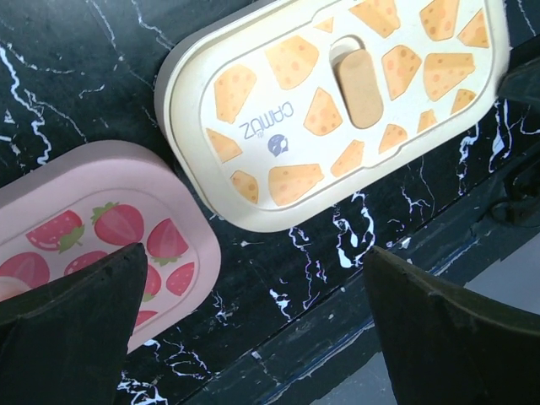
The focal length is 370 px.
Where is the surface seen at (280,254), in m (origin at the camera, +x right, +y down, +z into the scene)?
(0.008, 0.040, 0.279)

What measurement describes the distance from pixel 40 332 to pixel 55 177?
3.48 inches

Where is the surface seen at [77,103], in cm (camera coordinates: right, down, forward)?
(-9.8, -5.0, 18.1)

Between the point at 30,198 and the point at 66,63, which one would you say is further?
the point at 66,63

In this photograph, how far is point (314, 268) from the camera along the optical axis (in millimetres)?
300

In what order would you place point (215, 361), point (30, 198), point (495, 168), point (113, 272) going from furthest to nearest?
point (495, 168)
point (215, 361)
point (30, 198)
point (113, 272)

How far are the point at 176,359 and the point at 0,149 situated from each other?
189mm

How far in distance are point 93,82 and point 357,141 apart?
0.141 m

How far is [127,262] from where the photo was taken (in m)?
0.127

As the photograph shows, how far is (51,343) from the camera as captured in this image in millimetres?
79

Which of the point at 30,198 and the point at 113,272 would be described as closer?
the point at 113,272

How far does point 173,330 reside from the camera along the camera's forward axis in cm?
26.4

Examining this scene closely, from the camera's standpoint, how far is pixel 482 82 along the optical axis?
0.210 meters

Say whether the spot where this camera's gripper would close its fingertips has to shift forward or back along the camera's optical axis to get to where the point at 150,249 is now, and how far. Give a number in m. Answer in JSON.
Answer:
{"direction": "forward", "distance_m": 0.026}

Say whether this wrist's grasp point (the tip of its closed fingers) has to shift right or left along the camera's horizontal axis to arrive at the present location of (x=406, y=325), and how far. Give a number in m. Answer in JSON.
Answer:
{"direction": "right", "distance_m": 0.046}

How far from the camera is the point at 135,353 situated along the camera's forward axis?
0.258 metres

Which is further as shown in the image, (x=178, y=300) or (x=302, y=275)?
(x=302, y=275)

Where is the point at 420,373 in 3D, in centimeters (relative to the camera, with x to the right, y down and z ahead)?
(4.0, 4.6, 9.7)

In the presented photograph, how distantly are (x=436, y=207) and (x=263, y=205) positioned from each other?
21.0 centimetres

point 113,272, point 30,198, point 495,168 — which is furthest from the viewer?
point 495,168

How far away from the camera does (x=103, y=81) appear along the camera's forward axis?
0.599ft

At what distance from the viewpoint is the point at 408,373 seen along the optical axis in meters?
0.104

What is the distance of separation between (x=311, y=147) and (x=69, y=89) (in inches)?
4.93

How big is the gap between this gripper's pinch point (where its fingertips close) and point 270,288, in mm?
148

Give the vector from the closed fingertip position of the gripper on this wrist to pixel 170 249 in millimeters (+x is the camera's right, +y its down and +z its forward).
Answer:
(-42, 4, 31)

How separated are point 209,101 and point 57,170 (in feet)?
0.235

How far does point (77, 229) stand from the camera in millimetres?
155
